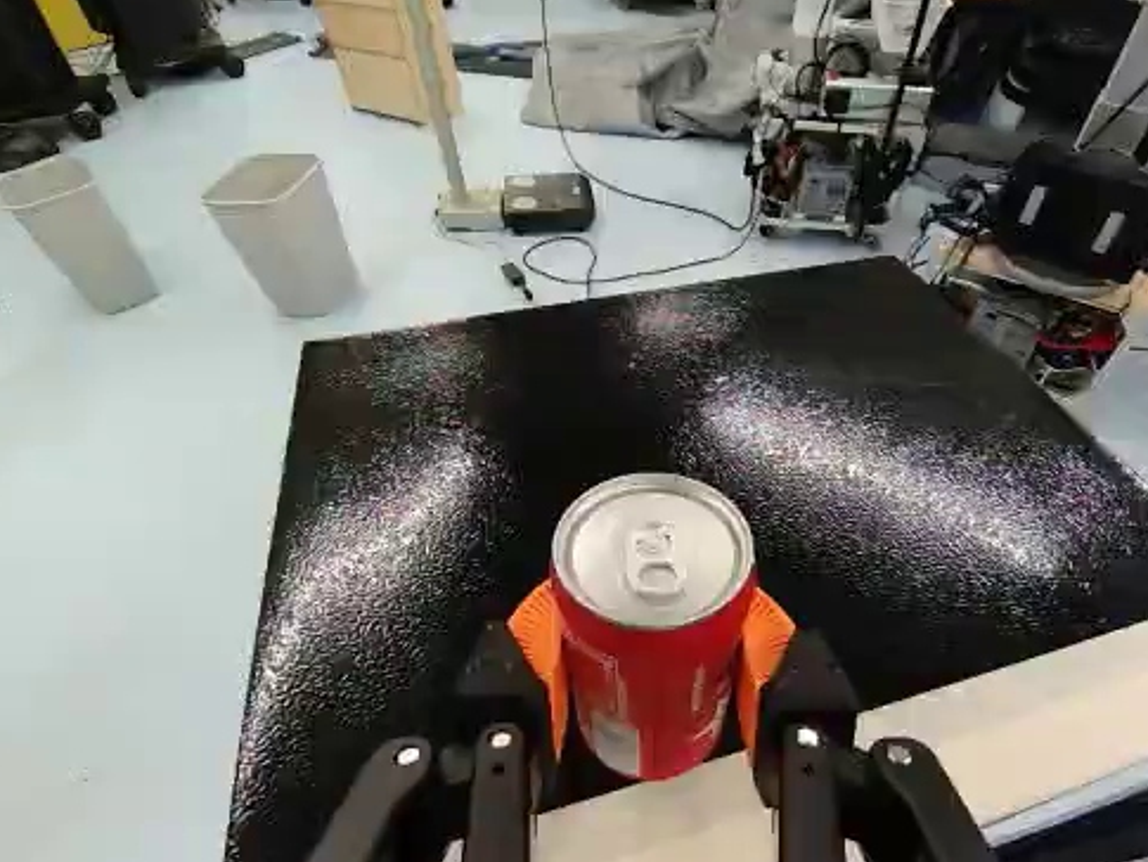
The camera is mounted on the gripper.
**Question:** Width of the red can at <652, 692> greater than 7 cm?
**Answer:** No

**Question:** Estimate depth: the red can at <652, 692>. A rough figure will do.
**Answer:** The red can at <652, 692> sits about 17 cm away.

